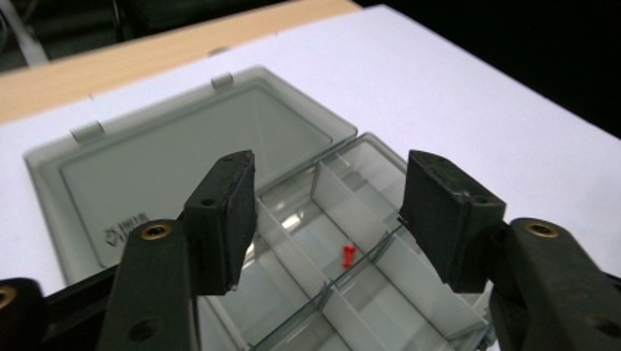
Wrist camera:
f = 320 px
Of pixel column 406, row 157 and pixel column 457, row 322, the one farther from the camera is pixel column 406, row 157.
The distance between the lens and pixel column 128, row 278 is 6.1 cm.
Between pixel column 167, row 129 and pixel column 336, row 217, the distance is 15.2 cm.
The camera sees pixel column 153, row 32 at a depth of 80.4 cm.
